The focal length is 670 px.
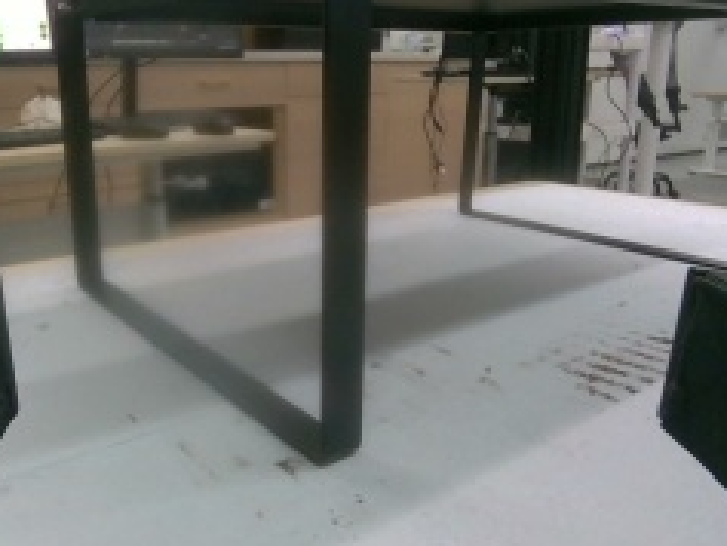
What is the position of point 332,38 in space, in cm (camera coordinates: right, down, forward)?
(-0.8, -5.8, 16.4)

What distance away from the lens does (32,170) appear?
1.088 m

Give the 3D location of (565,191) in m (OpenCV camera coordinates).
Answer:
(0.182, -0.075, 0.640)

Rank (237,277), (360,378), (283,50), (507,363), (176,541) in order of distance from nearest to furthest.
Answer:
(176,541), (360,378), (507,363), (237,277), (283,50)

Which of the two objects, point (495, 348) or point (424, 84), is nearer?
point (495, 348)

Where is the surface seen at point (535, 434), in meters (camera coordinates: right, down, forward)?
(0.053, 0.051, 0.223)

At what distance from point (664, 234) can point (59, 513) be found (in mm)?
442

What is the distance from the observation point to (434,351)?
0.282 meters

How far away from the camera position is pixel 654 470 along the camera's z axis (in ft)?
0.681

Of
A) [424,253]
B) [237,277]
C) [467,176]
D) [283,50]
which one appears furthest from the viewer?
[283,50]

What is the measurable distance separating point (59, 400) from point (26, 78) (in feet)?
7.676

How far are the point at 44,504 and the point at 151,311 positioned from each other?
141 millimetres

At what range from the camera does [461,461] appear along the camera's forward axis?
0.205 m

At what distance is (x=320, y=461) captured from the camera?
0.650 feet

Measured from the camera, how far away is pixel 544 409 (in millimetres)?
239

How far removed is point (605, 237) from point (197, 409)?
0.340 meters

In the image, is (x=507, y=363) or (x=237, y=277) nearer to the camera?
(x=507, y=363)

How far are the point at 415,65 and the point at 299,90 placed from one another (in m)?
0.338

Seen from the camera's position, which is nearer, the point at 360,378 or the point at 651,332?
the point at 360,378

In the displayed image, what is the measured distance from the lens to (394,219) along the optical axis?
1.670ft

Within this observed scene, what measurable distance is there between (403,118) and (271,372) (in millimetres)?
1690

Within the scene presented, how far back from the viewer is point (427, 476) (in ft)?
0.646

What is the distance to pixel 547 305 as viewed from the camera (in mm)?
342
